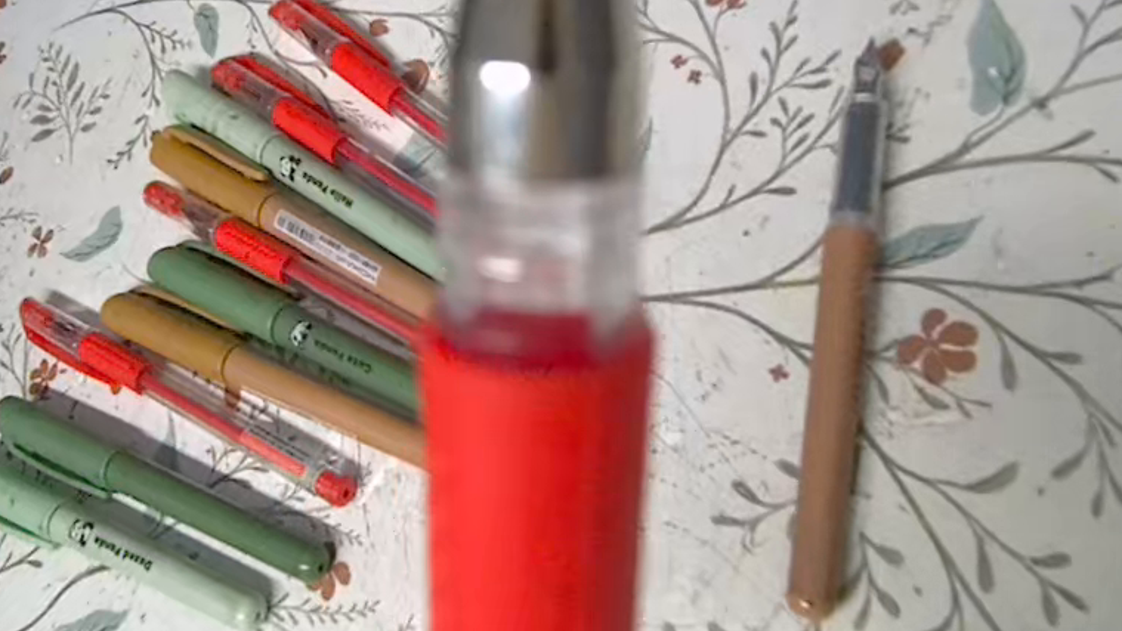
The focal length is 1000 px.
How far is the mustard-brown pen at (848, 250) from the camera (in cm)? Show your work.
Actual size ≈ 12.4 cm
Edges: (814, 620), (867, 47)
Size in the image = √((867 - 814)² + (620 - 47)²) = 575 px
Distance = focal length · actual size / size in the image = 1000 · 12.4 / 575 = 21.6 cm
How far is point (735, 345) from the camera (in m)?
0.238
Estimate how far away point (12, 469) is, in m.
0.316
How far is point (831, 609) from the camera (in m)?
0.209
